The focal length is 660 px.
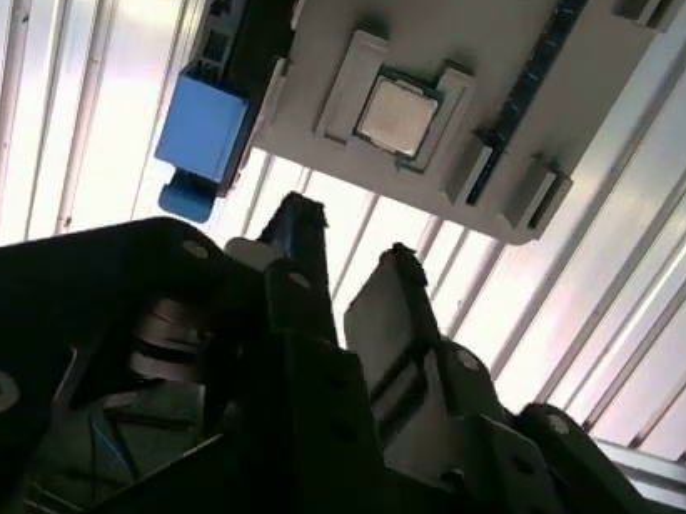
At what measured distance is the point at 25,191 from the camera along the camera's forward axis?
36.2 centimetres

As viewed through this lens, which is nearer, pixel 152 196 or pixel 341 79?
pixel 341 79

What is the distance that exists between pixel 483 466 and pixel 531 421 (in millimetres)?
30

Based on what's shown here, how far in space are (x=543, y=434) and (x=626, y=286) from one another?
1.032 feet

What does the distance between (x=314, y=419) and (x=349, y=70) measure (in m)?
0.265

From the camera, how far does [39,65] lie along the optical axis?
33.3 centimetres

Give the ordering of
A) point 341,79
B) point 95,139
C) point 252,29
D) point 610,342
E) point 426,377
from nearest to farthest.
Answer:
point 426,377 → point 252,29 → point 341,79 → point 95,139 → point 610,342

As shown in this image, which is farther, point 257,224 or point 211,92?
point 257,224

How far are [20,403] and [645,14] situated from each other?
31.9cm

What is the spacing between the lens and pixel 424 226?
381 millimetres

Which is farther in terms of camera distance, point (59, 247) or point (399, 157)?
point (399, 157)

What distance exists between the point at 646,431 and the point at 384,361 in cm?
39.3

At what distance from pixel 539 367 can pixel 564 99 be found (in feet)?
0.570

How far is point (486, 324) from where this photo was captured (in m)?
0.414

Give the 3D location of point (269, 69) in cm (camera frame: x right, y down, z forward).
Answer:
(-2.1, -5.3, 18.8)

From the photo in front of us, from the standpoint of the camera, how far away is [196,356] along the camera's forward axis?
10.9 cm

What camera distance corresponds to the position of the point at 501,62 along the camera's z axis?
33.5 centimetres

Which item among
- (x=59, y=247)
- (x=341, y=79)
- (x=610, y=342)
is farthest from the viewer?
(x=610, y=342)

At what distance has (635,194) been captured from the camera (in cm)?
37.9

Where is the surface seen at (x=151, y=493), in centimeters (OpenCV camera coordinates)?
(-2.1, 2.6, 7.1)

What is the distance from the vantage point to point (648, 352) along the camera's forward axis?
1.400 feet

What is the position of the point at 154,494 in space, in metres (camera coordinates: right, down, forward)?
(-0.021, 0.026, 0.071)

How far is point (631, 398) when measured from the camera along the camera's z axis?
443 millimetres
